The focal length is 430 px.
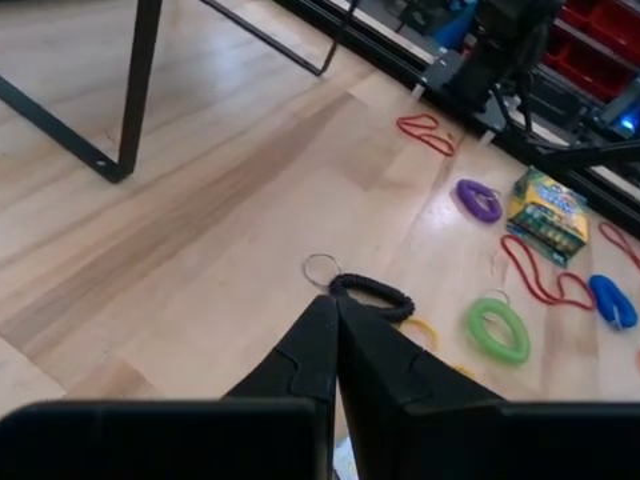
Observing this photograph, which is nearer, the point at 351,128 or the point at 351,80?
the point at 351,128

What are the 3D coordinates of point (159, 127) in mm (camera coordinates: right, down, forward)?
(-122, -86, 322)

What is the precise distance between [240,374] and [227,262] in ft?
0.241

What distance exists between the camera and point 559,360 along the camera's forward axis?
1.100 ft

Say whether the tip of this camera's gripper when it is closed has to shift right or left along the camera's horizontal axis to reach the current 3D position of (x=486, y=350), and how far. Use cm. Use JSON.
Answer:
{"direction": "right", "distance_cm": 11.2}

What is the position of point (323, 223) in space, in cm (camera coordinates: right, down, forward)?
(0.2, -1.3, 32.7)

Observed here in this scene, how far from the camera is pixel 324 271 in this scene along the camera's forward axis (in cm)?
29.4

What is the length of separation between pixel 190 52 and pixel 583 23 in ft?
13.509

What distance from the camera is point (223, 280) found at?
0.834 feet

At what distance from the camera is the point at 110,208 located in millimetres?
253

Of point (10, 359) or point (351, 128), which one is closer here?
point (10, 359)

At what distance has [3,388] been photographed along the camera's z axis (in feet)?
0.559

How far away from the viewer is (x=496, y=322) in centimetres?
33.3

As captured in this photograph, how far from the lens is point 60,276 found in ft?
0.697

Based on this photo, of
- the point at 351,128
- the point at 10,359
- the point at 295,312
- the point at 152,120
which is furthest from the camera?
the point at 351,128

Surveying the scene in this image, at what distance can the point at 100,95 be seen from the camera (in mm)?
318

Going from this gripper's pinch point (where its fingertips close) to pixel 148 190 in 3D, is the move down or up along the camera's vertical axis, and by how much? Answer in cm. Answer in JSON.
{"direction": "up", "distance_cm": 5.3}

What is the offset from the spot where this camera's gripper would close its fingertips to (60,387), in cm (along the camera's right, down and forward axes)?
(-11.7, 4.4, 7.0)

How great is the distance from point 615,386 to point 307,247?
0.870ft

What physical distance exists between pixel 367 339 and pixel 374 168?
1.127 feet

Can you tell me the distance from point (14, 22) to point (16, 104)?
11.3 cm

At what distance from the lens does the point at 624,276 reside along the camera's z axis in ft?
1.561

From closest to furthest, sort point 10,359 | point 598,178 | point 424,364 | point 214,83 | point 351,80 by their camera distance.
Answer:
point 424,364 → point 10,359 → point 214,83 → point 351,80 → point 598,178

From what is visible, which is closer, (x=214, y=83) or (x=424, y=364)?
(x=424, y=364)

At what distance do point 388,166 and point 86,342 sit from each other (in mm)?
313

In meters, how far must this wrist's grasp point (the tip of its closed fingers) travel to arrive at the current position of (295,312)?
0.154

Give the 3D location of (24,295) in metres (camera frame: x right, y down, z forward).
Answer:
(-0.142, 0.027, 0.199)
